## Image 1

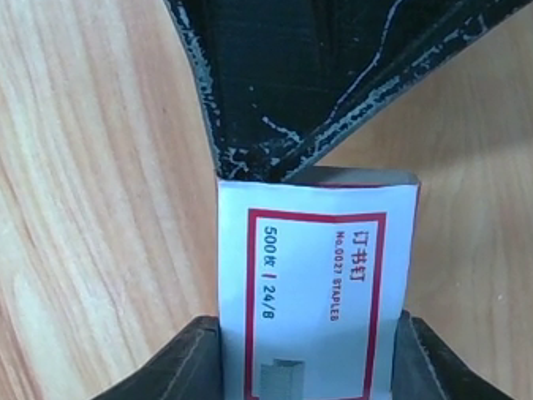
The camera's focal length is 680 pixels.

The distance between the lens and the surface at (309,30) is 104 mm.
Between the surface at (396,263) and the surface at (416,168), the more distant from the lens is the surface at (416,168).
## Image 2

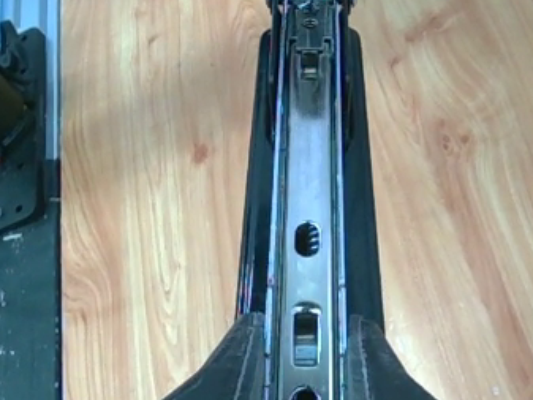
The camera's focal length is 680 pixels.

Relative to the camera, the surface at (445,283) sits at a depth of 350 mm.
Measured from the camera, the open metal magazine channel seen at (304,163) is 157 mm away.
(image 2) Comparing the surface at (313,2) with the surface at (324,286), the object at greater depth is the surface at (313,2).
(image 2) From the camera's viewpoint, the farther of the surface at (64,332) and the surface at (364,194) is the surface at (64,332).
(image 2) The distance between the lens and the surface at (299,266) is 141 mm.
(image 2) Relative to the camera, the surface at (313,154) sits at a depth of 158 mm.
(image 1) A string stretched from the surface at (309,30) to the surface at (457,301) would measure 102 mm.
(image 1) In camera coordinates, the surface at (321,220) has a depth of 126 mm.
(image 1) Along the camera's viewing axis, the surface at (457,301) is 179 mm out.
